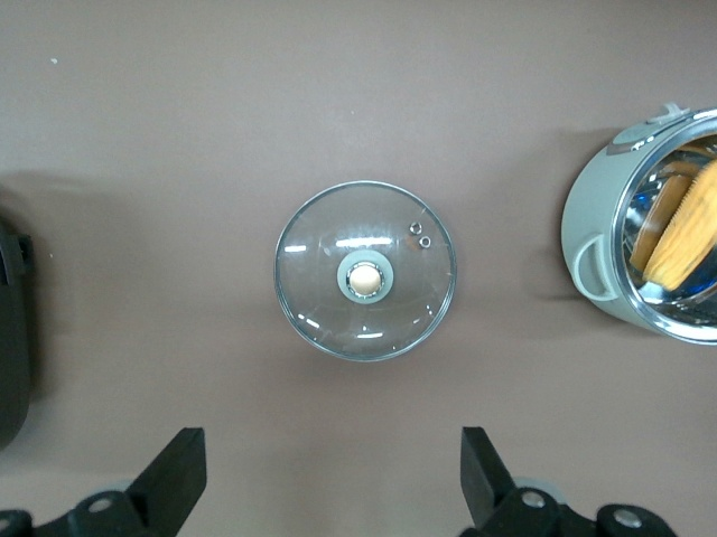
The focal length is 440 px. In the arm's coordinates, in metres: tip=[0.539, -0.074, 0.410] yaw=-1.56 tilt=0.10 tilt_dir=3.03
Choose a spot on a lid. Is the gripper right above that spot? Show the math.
Lid: pixel (364, 269)
Spot straight below the gripper: (357, 267)
Error right in the image ≈ 0.009 m
Error up in the image ≈ -0.001 m
Image right, in the arm's axes = (cos(yaw), sin(yaw)) = (cos(-1.56), sin(-1.56)) = (0.011, -1.000)
Image up, in the arm's axes = (-sin(yaw), cos(yaw)) = (1.000, 0.011)
Move = error right × image right + error up × image up = 0.009 × (0.011, -1.000) + (-0.001) × (1.000, 0.011) = (-0.001, -0.009) m
Target = tip + move = (0.539, -0.074) + (-0.001, -0.009) = (0.538, -0.083) m
Length of the move = √((-0.001)² + (-0.009)²) = 0.009 m
Lined up (within 0.02 m)? 0.009 < 0.02, so yes
